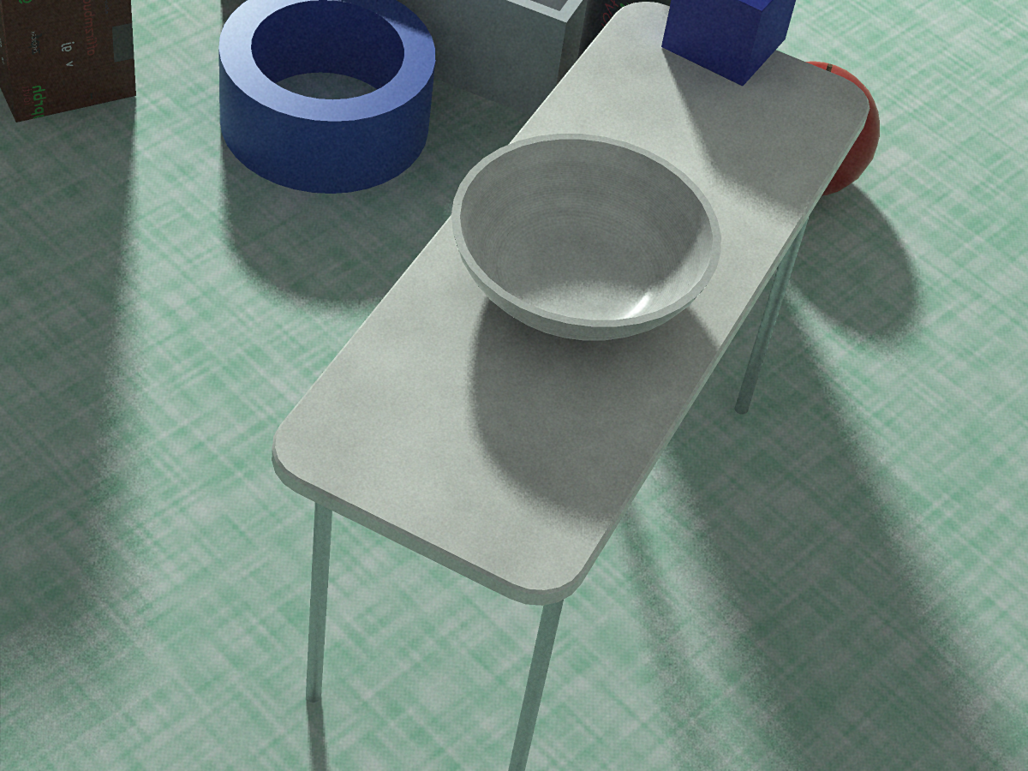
Seen from the camera, the bowl near [585, 236] lies at a depth of 690 mm.
Of the pair the spot at pixel [815, 229] and the spot at pixel [738, 15], the one farther out is the spot at pixel [815, 229].
The spot at pixel [101, 272] appears at a camera distance of 899 mm.
The distance between the lens and the spot at pixel [387, 170] is 954 mm.
The spot at pixel [487, 591] is at a depth of 806 mm.
The camera depth at the spot at pixel [576, 9] is 959 mm.
The spot at pixel [994, 60] appears at a camera distance of 1077 mm.
Taking depth into account, the spot at pixel [101, 272] and the bowl near [585, 236] are 304 mm apart.
